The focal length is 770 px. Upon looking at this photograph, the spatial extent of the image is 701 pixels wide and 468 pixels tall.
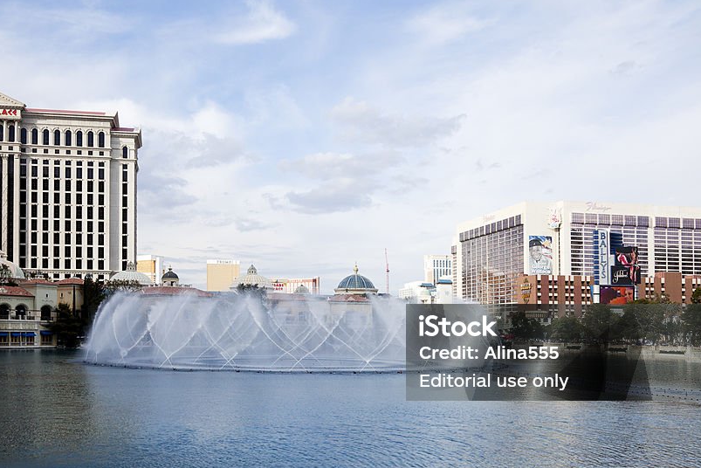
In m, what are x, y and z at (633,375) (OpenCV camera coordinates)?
(26.34, 13.18, 72.42)

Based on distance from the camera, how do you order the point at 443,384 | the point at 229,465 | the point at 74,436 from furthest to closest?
the point at 443,384 → the point at 74,436 → the point at 229,465

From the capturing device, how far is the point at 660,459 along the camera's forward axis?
31.0 meters

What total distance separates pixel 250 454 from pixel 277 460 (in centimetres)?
171

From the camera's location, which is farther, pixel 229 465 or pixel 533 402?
pixel 533 402

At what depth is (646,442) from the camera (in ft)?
114

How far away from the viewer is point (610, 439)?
3527cm

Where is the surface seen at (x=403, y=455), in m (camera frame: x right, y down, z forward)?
(2.17, 9.06, 31.28)

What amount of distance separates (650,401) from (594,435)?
1587cm

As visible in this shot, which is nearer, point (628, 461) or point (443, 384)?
point (628, 461)

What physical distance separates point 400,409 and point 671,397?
20.5 metres

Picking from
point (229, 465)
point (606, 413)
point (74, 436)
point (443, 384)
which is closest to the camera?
point (229, 465)

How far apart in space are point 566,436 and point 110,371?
150 ft

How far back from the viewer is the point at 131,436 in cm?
3446

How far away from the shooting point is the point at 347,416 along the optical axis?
134 feet

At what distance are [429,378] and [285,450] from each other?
30.4 m

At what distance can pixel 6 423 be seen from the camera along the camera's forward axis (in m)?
36.9

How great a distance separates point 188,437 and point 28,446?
6.91 m

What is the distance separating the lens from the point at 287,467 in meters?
28.7

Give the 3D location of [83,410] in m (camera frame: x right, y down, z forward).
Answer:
(-14.90, 9.87, 42.03)

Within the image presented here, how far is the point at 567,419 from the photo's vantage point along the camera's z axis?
41.3 metres

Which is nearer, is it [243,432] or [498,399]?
[243,432]

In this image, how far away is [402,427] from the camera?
37.7 m
